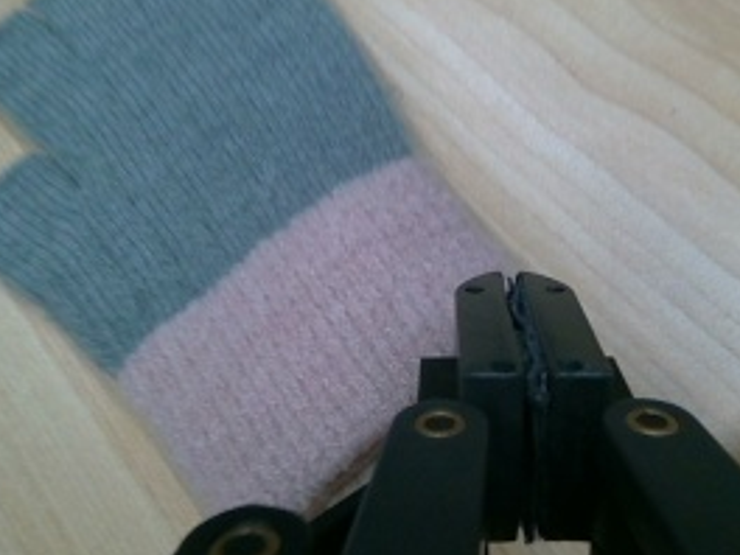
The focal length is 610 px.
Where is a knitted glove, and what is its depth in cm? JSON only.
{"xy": [222, 225], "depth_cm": 14.0}
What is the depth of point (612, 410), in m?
0.073
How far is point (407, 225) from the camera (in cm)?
13.4
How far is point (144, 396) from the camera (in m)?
0.128
